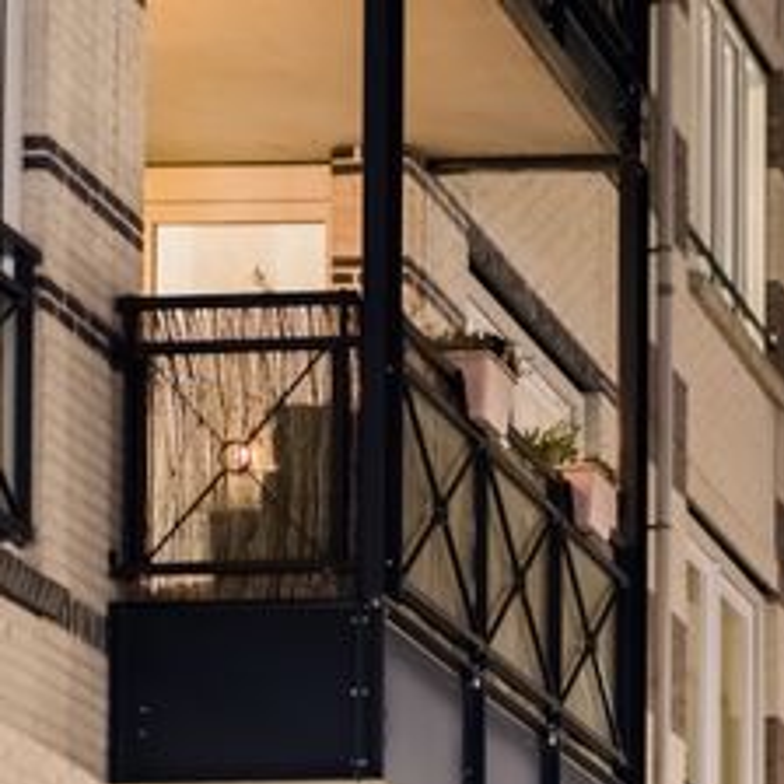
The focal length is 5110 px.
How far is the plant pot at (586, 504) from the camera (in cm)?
2248.4
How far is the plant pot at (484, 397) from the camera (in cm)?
2059.4
